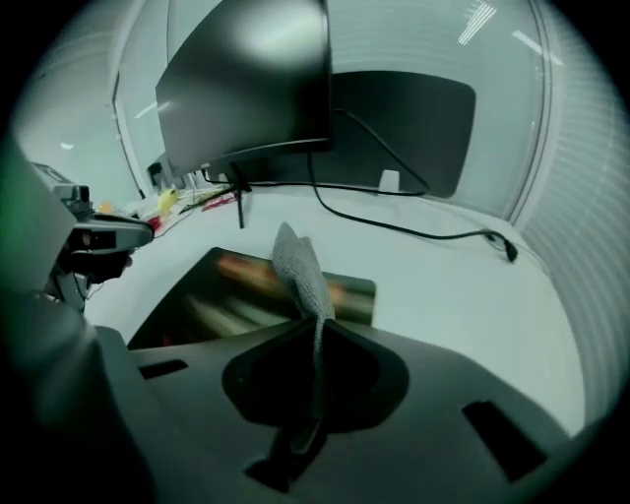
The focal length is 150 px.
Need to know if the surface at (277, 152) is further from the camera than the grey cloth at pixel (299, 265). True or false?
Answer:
True.
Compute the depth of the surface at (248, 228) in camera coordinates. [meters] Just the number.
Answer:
0.247
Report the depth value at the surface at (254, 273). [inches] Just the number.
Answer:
6.5
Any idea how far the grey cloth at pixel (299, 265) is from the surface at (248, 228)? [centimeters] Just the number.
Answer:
16.4
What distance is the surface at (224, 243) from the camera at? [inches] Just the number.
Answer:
8.7
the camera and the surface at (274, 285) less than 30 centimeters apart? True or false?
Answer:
True.
